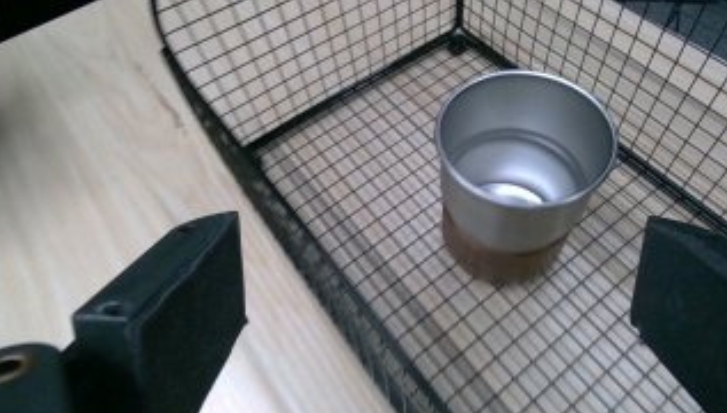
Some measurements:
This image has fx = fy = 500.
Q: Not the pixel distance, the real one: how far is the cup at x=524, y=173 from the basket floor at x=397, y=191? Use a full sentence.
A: The straight-line distance between the cup at x=524, y=173 and the basket floor at x=397, y=191 is 7.8 cm.
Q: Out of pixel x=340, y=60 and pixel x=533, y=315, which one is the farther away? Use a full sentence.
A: Of pixel x=340, y=60 and pixel x=533, y=315, the one farther from the camera is pixel x=340, y=60.
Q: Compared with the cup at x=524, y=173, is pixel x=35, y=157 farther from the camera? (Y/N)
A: Y
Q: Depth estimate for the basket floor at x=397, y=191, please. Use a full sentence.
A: Measured from the camera, the basket floor at x=397, y=191 is 31.5 cm away.
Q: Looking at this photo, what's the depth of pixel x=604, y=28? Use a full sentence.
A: Seen from the camera, pixel x=604, y=28 lies at a depth of 37.3 cm.
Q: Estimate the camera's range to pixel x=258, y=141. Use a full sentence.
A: In this image, the depth of pixel x=258, y=141 is roughly 34.5 cm.
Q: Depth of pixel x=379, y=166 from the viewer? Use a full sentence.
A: From where the picture was taken, pixel x=379, y=166 is about 32.8 cm away.
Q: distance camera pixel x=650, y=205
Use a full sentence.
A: The range from the camera to pixel x=650, y=205 is 28.8 cm.
